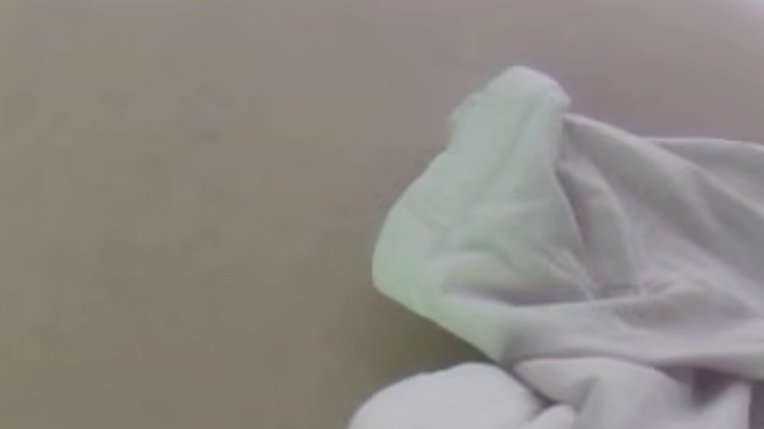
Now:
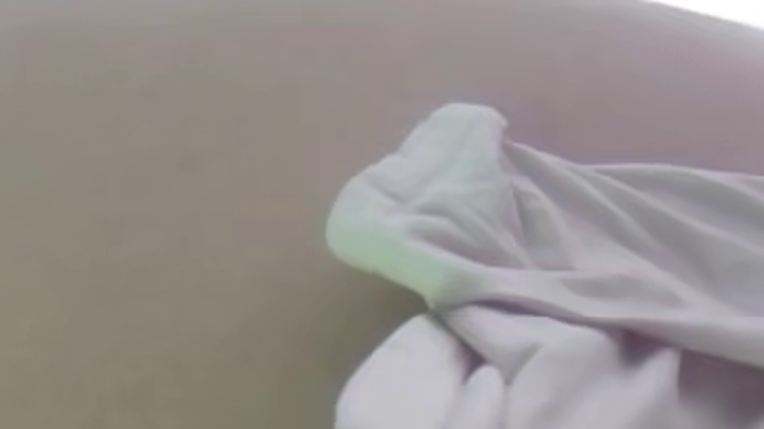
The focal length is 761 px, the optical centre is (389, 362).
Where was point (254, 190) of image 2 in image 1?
[281, 166]
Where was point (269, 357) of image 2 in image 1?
[303, 356]
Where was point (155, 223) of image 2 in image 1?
[172, 204]
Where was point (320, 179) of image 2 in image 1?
[354, 153]
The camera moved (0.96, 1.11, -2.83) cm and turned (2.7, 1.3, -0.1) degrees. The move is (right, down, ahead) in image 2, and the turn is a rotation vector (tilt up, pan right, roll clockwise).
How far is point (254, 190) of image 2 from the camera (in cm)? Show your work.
In image 1: (281, 166)
Lens distortion: small
With the camera's turn undone = (281, 166) rotated by (-2.7, -1.3, 0.1) degrees = (265, 203)
Parallax in y = 203 - 190 = 13 px
Pixels from centre = 203 - 362 = -159 px
Depth = (focal length × move down - pixels from centre × move ahead) / parallax = (761 × 1.11 - (-159) × (-2.83)) / 13 = (844.71 - 449.97) / 13 = 394.74 / 13 = 30.4 cm
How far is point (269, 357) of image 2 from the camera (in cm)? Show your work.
In image 1: (303, 356)
Lens distortion: small
With the camera's turn undone = (303, 356) rotated by (-2.7, -1.3, 0.1) degrees = (285, 392)
Parallax in y = 392 - 357 = 35 px
Pixels from centre = 392 - 362 = 30 px
Depth = (focal length × move down - pixels from centre × move ahead) / parallax = (761 × 1.11 - 30 × (-2.83)) / 35 = (844.71 - (-84.9)) / 35 = 929.61 / 35 = 26.6 cm
